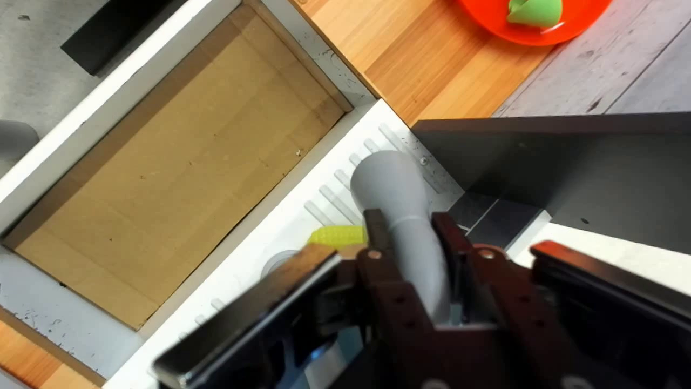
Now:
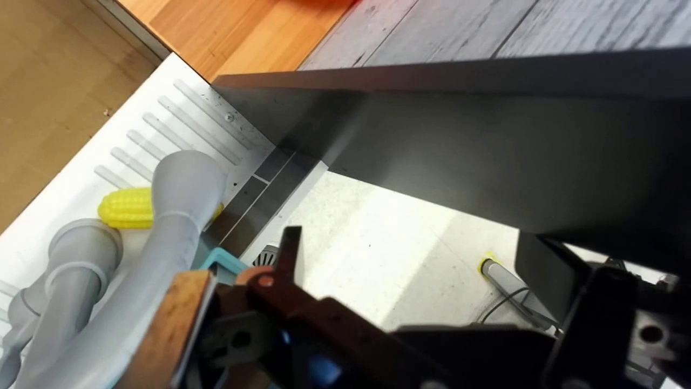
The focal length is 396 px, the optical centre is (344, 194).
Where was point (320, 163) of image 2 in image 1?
[544, 213]
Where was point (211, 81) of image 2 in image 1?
[411, 125]
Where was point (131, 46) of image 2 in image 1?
[327, 94]
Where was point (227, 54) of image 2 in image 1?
[427, 100]
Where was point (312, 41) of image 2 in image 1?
[509, 87]
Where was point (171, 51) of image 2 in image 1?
[380, 97]
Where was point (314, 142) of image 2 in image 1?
[554, 190]
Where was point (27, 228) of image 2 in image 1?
[245, 254]
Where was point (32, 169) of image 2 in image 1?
[235, 201]
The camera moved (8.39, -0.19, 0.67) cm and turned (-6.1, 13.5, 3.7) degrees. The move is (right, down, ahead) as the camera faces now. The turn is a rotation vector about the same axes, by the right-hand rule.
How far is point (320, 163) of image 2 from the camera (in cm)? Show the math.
Match in image 1: (544, 213)
Lens distortion: small
Corrected for the turn = (544, 213) rotated by (6.1, -13.5, -3.7) degrees = (437, 162)
Disparity in x = 437 - 320 = 117 px
Pixels from centre = 437 - 344 = 93 px
Depth = (focal length * move right - pixels from centre * move ahead) / disparity = (396 * 8.39 - 93 * 0.67) / 117 = (3322.44 - 62.31) / 117 = 3260.13 / 117 = 27.9 cm
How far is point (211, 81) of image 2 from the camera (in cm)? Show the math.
Match in image 1: (411, 125)
Lens distortion: small
Corrected for the turn = (411, 125) rotated by (6.1, -13.5, -3.7) degrees = (311, 80)
Disparity in x = 311 - 211 = 100 px
Pixels from centre = 311 - 344 = -33 px
Depth = (focal length * move right - pixels from centre * move ahead) / disparity = (396 * 8.39 - (-33) * 0.67) / 100 = (3322.44 - (-22.11)) / 100 = 3344.55 / 100 = 33.4 cm
